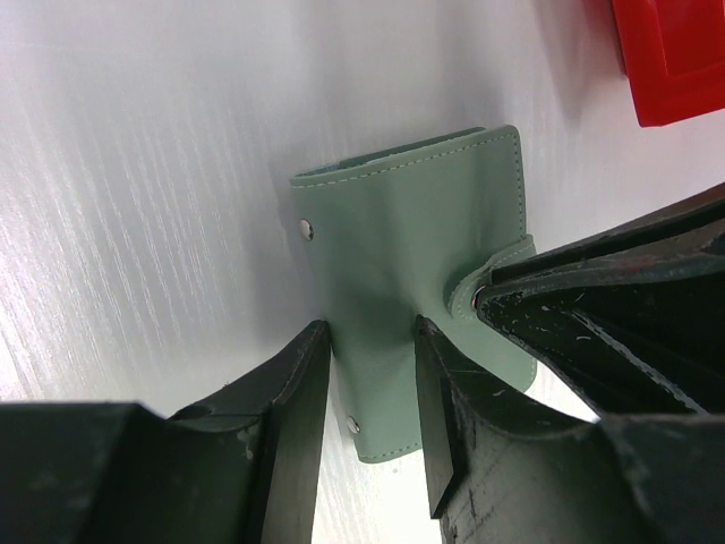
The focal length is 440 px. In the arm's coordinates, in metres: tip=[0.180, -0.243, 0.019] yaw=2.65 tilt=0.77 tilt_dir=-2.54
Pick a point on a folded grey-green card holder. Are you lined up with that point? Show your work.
Folded grey-green card holder: at (414, 282)
Spot straight below the gripper: (371, 329)
Error right in the picture ≈ 0.012 m
Error up in the picture ≈ 0.016 m
Picture right, in the arm's axes = (cos(yaw), sin(yaw)) = (cos(2.65), sin(2.65)) = (-0.882, 0.472)
Picture up, in the arm's axes = (-sin(yaw), cos(yaw)) = (-0.472, -0.882)
Move = error right × picture right + error up × picture up = 0.012 × (-0.882, 0.472) + 0.016 × (-0.472, -0.882) = (-0.018, -0.008) m
Goal = tip + move = (0.180, -0.243) + (-0.018, -0.008) = (0.162, -0.251) m
Distance to move = √((-0.018)² + (-0.008)²) = 0.01970 m
Lined up (within 0.02 m)? 0.01970 < 0.02, so yes
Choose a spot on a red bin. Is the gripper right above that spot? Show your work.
Red bin: at (668, 57)
Spot straight below the gripper: (371, 329)
Error right in the picture ≈ 0.090 m
Error up in the picture ≈ 0.087 m
Picture right, in the arm's axes = (cos(yaw), sin(yaw)) = (cos(2.65), sin(2.65)) = (-0.882, 0.472)
Picture up, in the arm's axes = (-sin(yaw), cos(yaw)) = (-0.472, -0.882)
Move = error right × picture right + error up × picture up = 0.090 × (-0.882, 0.472) + 0.087 × (-0.472, -0.882) = (-0.120, -0.034) m
Goal = tip + move = (0.180, -0.243) + (-0.120, -0.034) = (0.060, -0.277) m
Distance to move = √((-0.120)² + (-0.034)²) = 0.125 m
Lined up (within 0.02 m)? 0.125 ≥ 0.02, so no
